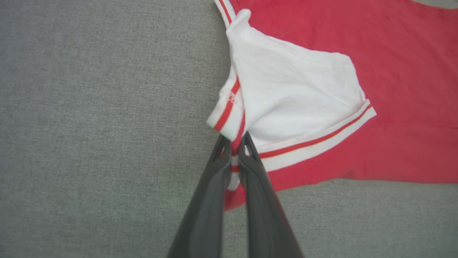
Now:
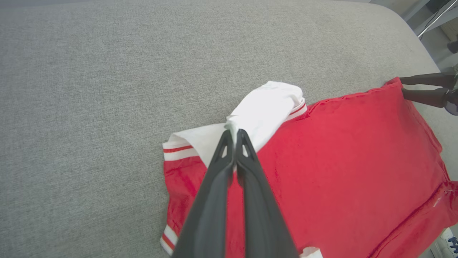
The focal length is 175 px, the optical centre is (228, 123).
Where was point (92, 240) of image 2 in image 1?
[200, 48]
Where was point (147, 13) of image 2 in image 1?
out of view
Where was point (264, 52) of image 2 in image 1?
out of view
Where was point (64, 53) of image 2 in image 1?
out of view
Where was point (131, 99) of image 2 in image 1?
out of view
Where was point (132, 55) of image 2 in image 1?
out of view
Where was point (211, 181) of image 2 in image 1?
on the gripper
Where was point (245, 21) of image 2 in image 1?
out of view
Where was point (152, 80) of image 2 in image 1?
out of view
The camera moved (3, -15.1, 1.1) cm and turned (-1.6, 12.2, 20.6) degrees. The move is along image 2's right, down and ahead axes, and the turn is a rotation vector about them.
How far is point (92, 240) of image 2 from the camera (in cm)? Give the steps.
Same point in image 1: (200, 48)
Lens distortion: too large to triangulate
Depth ≈ 13.7 cm
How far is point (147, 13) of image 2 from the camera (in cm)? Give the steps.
Same point in image 1: out of view, so can't triangulate
Depth ≈ 23.0 cm
